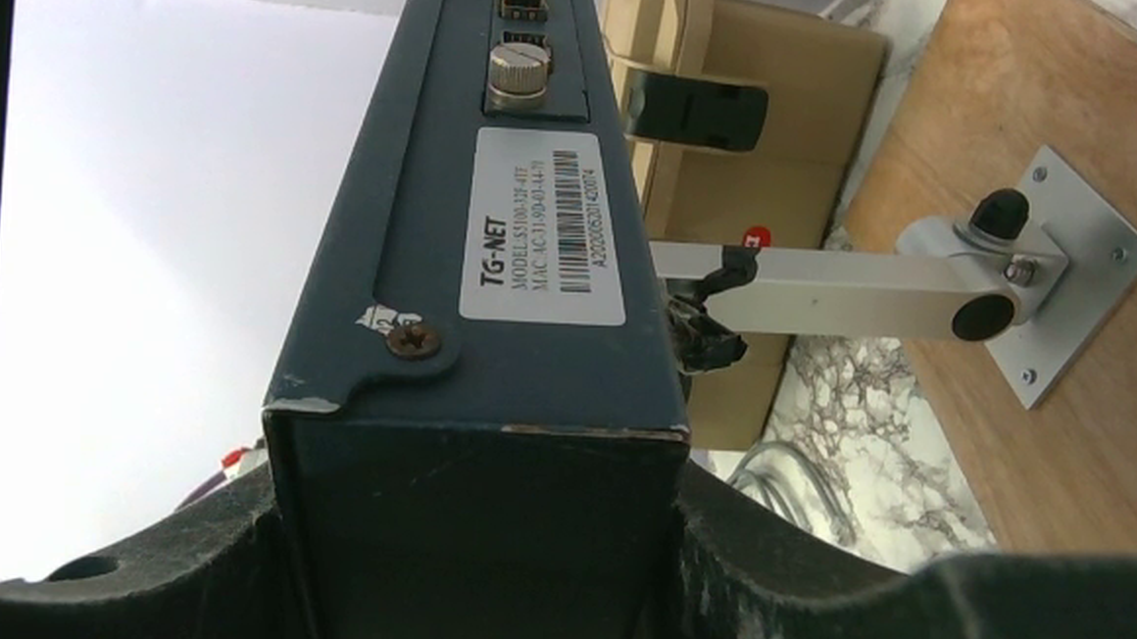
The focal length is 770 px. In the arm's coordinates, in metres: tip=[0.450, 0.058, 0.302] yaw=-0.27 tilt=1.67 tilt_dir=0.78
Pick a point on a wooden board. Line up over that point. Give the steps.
Wooden board: at (1026, 65)
Spot straight below the gripper: right of the image
Gap right in the image ≈ 0.109 m (measured in the arm's xy plane; from this camera angle, the point appears left of the landing spot)
Gap up in the image ≈ 0.312 m
Image right, in the arm's axes = (cos(yaw), sin(yaw)) = (cos(-0.27), sin(-0.27)) = (0.964, -0.267)
Image up, in the arm's axes = (-sin(yaw), cos(yaw)) = (0.267, 0.964)
Move = gap right × image right + gap up × image up = 0.109 × (0.964, -0.267) + 0.312 × (0.267, 0.964) = (0.188, 0.272) m
Target = tip + move = (0.450, 0.058) + (0.188, 0.272) = (0.638, 0.330) m
Length of the move = √(0.188² + 0.272²) = 0.331 m
Lined up before moving (within 0.02 m)? 0.331 ≥ 0.02, so no
